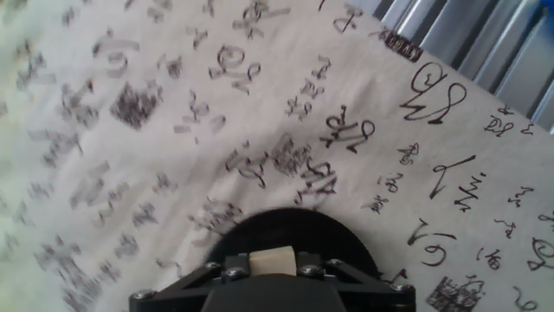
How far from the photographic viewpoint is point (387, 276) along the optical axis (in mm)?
326

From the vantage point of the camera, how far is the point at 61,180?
0.346 m

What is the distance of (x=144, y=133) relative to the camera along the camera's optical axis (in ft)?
1.145

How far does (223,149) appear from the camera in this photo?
342 millimetres

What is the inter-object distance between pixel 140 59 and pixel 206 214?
151mm

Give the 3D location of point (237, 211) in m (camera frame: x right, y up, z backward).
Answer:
(-0.037, -0.052, -0.342)

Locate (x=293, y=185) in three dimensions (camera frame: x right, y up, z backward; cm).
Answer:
(1.2, -2.8, -34.0)

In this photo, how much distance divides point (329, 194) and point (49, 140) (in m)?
0.252

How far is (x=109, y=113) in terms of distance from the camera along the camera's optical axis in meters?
0.350

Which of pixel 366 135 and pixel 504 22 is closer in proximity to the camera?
pixel 366 135

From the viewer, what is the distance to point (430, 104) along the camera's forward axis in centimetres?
33.6

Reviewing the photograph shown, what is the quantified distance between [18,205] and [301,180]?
0.820ft

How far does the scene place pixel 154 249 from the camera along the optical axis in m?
0.343

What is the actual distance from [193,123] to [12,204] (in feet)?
0.571

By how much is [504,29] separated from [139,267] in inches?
15.57

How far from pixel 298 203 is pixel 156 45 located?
18.9 centimetres

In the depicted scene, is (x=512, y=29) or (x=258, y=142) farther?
(x=512, y=29)

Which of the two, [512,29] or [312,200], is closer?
[312,200]

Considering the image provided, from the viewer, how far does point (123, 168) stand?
1.133 ft

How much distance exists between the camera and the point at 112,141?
348 millimetres

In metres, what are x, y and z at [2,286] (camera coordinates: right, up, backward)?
(-0.242, -0.117, -0.340)
